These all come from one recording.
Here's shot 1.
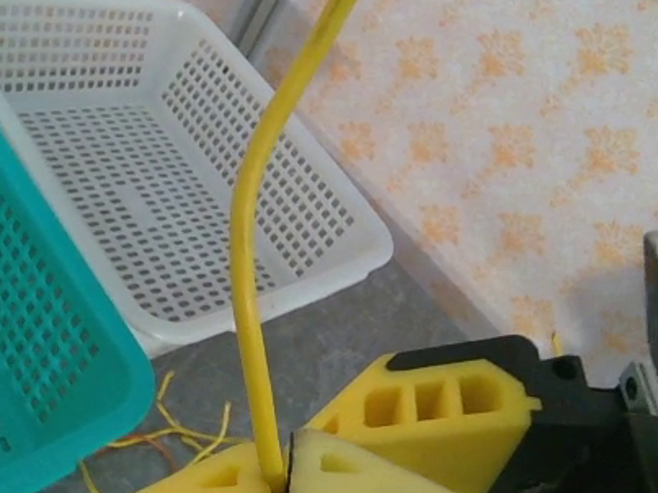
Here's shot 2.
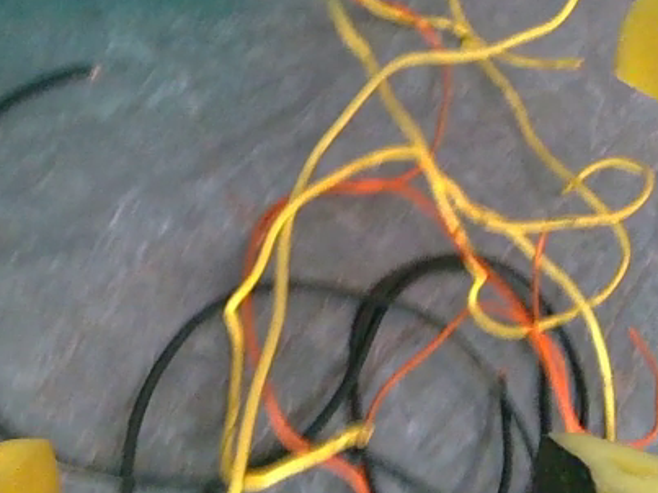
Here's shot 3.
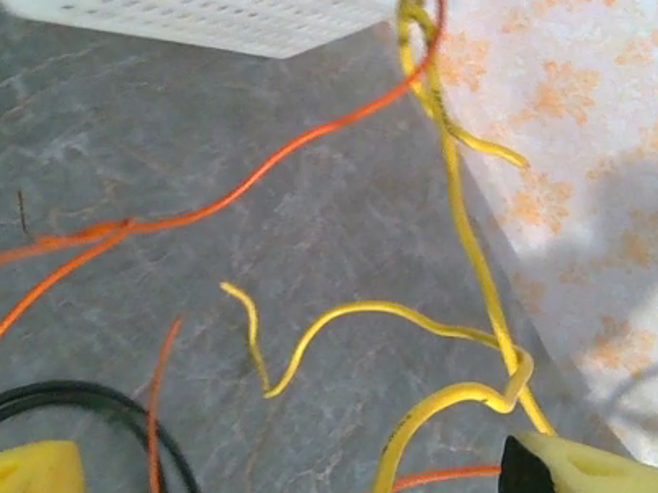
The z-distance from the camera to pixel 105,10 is 25.3 cm.
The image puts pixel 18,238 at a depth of 21.3 cm.
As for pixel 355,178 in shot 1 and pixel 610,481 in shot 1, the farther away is pixel 355,178 in shot 1.
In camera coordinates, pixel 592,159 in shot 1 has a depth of 63.8 cm.
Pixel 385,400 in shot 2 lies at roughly 21.1 cm from the camera.
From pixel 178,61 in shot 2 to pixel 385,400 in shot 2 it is 13.2 cm.
